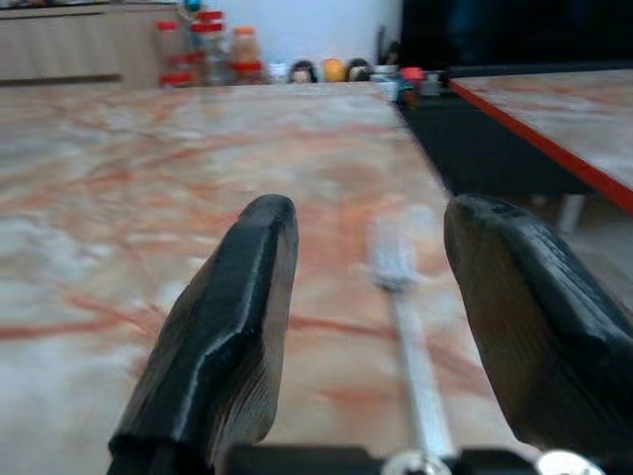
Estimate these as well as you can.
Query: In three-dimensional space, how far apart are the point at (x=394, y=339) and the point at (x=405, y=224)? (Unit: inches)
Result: 5.1 inches
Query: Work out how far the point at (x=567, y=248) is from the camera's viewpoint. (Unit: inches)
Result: 2.6 inches
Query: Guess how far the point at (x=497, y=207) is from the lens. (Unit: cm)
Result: 8.1 centimeters
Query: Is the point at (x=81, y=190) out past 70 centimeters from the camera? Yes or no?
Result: no
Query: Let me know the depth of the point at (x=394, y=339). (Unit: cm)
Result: 19.3 centimeters
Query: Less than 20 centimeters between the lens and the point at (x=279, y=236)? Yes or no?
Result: yes
